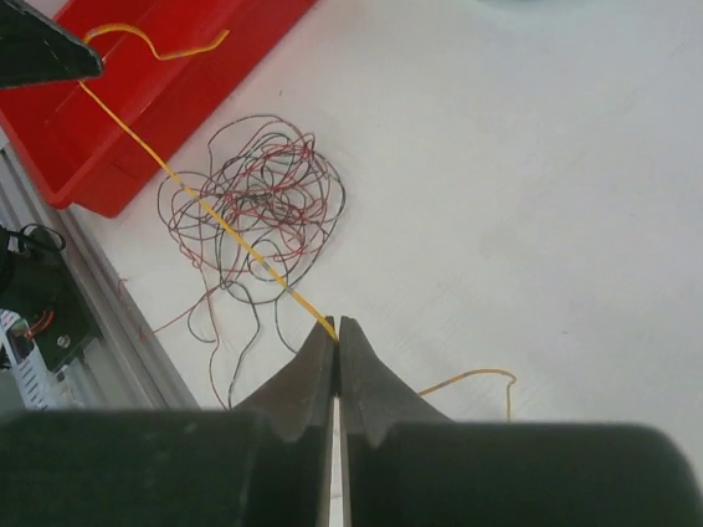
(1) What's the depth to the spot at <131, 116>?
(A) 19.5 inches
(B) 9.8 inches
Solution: A
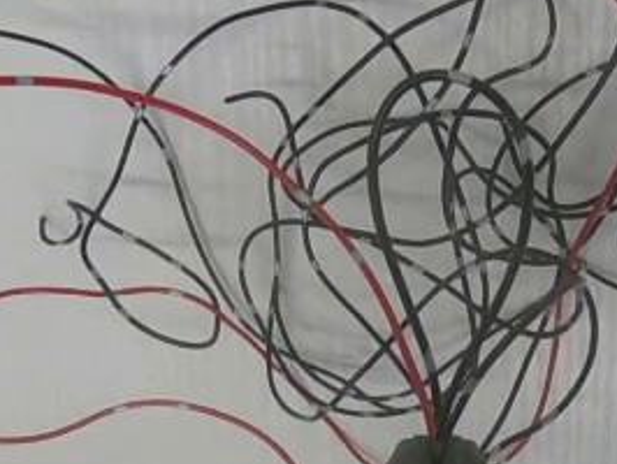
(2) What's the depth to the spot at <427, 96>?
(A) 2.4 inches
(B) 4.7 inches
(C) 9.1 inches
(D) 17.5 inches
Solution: C
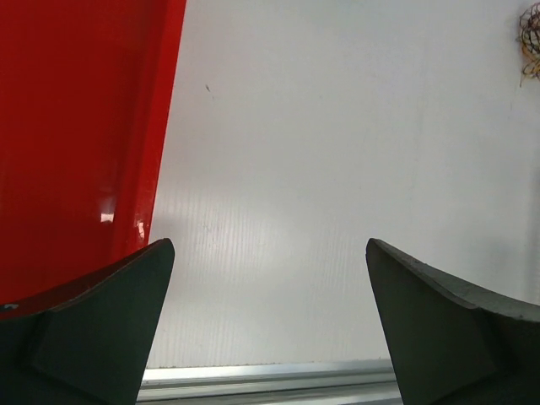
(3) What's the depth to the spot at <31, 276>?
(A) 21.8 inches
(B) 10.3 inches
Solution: B
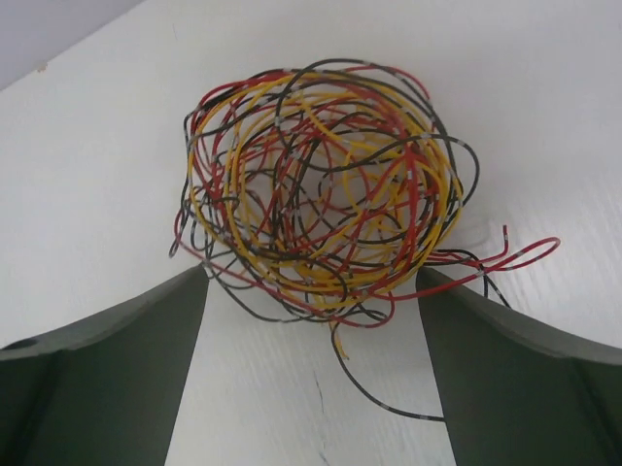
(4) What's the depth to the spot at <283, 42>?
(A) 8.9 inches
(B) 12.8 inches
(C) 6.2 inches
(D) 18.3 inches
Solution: A
